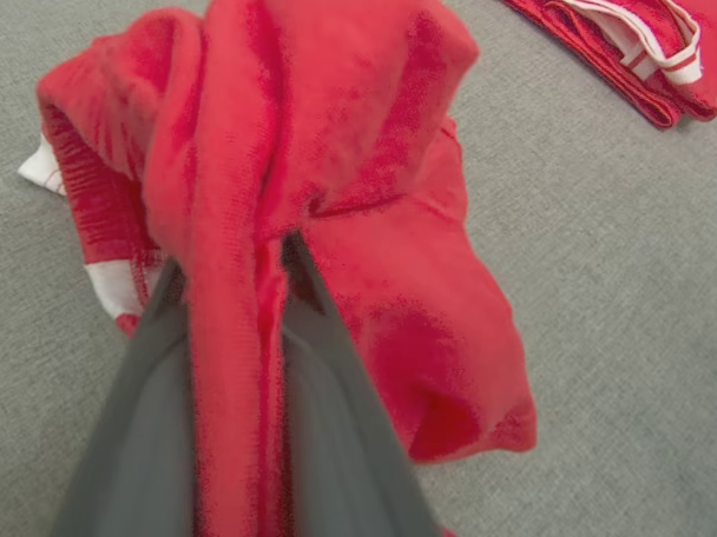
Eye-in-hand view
Which would the camera see as farther away: the point at <24, 60> or the point at <303, 362>?
point at <24, 60>
closer to camera: the point at <656, 151> or the point at <172, 337>?
point at <172, 337>
Next: the point at <533, 369> or the point at <52, 320>, which is closer to the camera?
point at <52, 320>
What's the distance to the point at <203, 85> from the camera position (cm)?
8.0
Judging from the image, how far is the point at <24, 60> from the point at <303, 362> (cm)?
24.0
